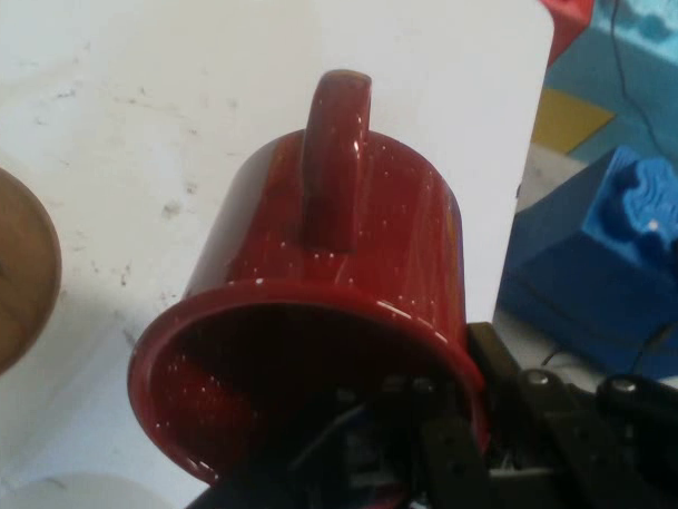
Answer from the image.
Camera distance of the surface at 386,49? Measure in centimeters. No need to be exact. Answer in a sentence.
The camera sees the surface at 386,49 at a depth of 54 centimeters.
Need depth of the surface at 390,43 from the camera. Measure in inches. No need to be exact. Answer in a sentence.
From the lens, the surface at 390,43 is about 21 inches away.
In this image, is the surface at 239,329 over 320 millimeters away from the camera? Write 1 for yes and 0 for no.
0
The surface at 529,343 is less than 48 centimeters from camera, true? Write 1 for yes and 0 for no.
0
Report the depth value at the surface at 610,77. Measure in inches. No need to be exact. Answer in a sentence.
The surface at 610,77 is at a depth of 41 inches.
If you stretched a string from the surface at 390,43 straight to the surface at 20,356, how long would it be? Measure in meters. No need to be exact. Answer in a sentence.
The surface at 390,43 and the surface at 20,356 are 0.36 meters apart.
